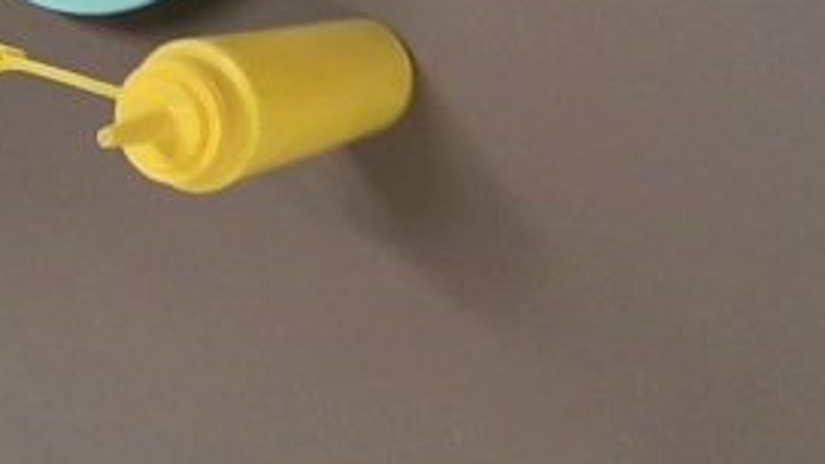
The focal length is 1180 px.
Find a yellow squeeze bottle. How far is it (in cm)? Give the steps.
Location: (219, 107)
Endpoints: (195, 42), (206, 193)
Apparent size = sqrt((206 - 195)**2 + (193 - 42)**2) = 151 px
Physical size ~ 4.6 cm
Distance = focal length * physical size / apparent size = 1180 * 4.6 / 151 = 35.9 cm
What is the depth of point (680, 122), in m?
0.432
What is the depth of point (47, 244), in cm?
57.4
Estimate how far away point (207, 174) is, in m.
0.349
